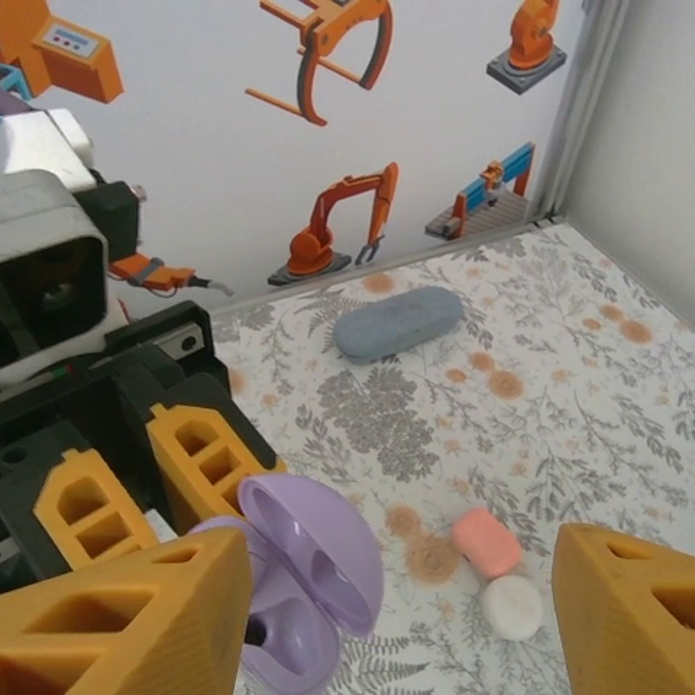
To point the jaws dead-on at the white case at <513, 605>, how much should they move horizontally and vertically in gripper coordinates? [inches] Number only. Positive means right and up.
(3.6, -12.5)
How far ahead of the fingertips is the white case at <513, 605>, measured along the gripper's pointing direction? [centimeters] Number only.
24.8
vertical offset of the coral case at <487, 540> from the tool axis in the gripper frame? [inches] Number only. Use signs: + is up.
-11.6
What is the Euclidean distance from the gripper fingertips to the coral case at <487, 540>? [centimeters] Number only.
42.6
